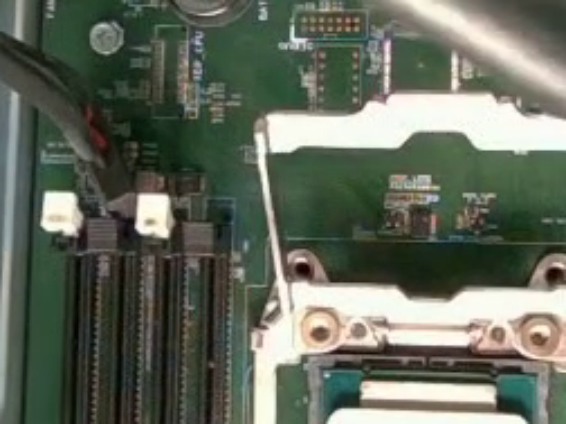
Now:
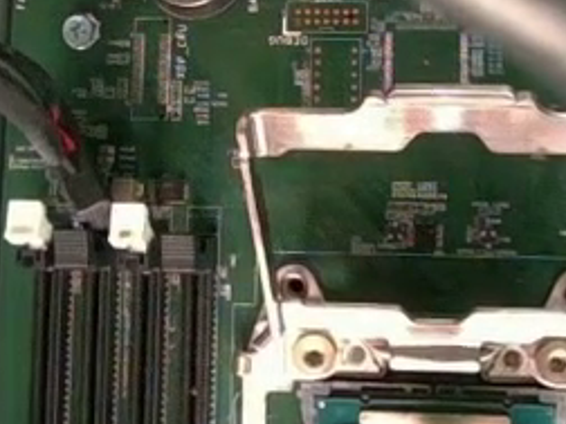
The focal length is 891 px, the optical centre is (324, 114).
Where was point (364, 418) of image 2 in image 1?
[366, 387]
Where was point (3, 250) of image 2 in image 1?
[37, 236]
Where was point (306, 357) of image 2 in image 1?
[313, 333]
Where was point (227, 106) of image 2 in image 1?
[241, 106]
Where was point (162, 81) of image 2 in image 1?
[181, 83]
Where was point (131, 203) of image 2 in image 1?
[154, 194]
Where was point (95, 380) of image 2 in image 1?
[121, 354]
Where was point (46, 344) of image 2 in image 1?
[76, 322]
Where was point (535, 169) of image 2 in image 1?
[518, 163]
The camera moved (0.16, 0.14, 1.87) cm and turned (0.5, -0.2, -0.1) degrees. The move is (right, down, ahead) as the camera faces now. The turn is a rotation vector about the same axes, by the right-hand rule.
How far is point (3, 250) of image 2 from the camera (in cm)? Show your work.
Same point in image 1: (37, 236)
Lens distortion: small
Without the rotation = (37, 236) rotated by (-0.5, 0.2, 0.1) degrees = (40, 243)
Shift in x = 40 - 3 = 37 px
Pixels from centre = 40 - 324 = -284 px
Depth = (focal length * move right - pixels from centre * move ahead) / shift = (891 * 0.16 - (-284) * 1.87) / 37 = (142.56 - (-531.08)) / 37 = 673.64 / 37 = 18.2 cm
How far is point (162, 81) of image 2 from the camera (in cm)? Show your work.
Same point in image 1: (181, 83)
Lens distortion: small
Without the rotation = (181, 83) rotated by (-0.5, 0.2, 0.1) degrees = (184, 91)
Shift in x = 184 - 162 = 22 px
Pixels from centre = 184 - 324 = -140 px
Depth = (focal length * move right - pixels from centre * move ahead) / shift = (891 * 0.16 - (-140) * 1.87) / 22 = (142.56 - (-261.8)) / 22 = 404.36 / 22 = 18.4 cm
